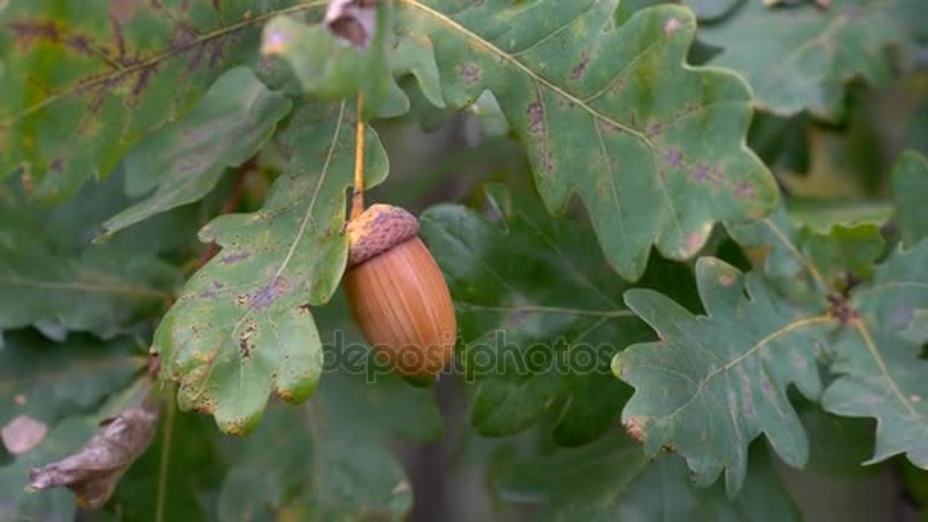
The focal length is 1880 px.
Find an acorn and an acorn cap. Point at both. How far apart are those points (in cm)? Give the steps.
Acorn: pixel (399, 293), depth: about 33.0 cm
Acorn cap: pixel (379, 232), depth: about 33.0 cm
Gap across the image: about 1.1 cm
Depth gap = 33.0 - 33.0 = 0.0 cm
Straight-line distance = sqrt(gap across the image^2 + depth gap^2) = sqrt(1.1^2 + 0.0^2) = 1.1 cm
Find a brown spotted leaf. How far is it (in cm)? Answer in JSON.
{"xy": [269, 281], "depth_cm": 32.4}
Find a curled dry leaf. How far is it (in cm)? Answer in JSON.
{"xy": [101, 458], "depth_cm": 34.5}
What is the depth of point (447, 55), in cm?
33.9
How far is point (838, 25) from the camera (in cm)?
43.9
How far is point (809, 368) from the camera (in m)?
0.364
